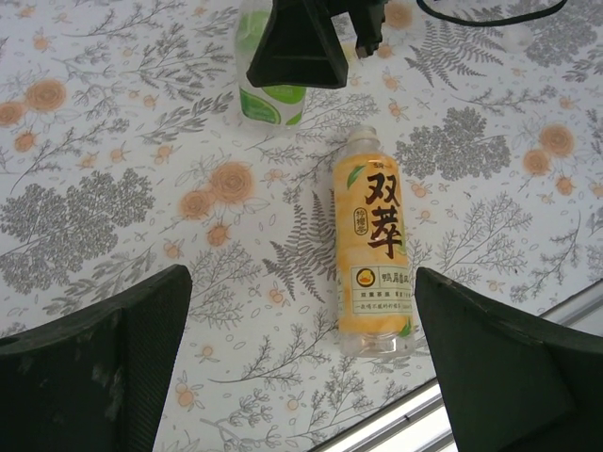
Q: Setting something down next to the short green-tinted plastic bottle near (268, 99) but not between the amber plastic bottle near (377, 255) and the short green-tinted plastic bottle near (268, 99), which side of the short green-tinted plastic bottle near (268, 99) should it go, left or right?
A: left
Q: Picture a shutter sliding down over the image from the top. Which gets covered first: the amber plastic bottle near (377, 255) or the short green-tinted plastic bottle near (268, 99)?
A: the short green-tinted plastic bottle
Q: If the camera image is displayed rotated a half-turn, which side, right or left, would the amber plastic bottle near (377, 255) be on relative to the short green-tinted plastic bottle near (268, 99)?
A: left
